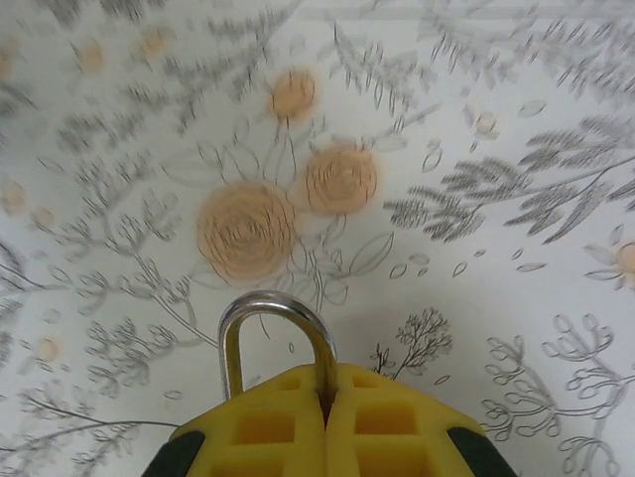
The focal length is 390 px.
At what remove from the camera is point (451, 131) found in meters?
0.14

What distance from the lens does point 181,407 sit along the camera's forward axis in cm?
14.7

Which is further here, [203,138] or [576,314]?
[203,138]

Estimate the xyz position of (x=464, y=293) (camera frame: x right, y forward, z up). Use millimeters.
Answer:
(51, 135, -19)

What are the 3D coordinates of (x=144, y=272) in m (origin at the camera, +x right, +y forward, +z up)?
(-0.070, 0.154, -0.014)

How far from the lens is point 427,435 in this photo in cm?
6.1

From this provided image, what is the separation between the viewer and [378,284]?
0.460 ft

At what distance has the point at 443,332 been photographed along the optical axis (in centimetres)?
13.5

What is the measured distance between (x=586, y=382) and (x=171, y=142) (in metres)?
0.18

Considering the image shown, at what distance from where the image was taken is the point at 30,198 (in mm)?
165

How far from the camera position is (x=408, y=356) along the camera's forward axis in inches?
5.36

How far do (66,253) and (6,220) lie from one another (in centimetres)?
3.4

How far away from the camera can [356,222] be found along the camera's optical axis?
143mm

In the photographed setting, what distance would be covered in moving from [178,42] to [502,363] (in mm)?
178

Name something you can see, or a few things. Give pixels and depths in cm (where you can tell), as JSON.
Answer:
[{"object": "padlock", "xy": [270, 297]}, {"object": "floral worktop", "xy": [476, 149], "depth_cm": 13.9}]

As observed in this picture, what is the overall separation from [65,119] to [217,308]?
10.7 cm

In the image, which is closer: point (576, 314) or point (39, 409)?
point (576, 314)
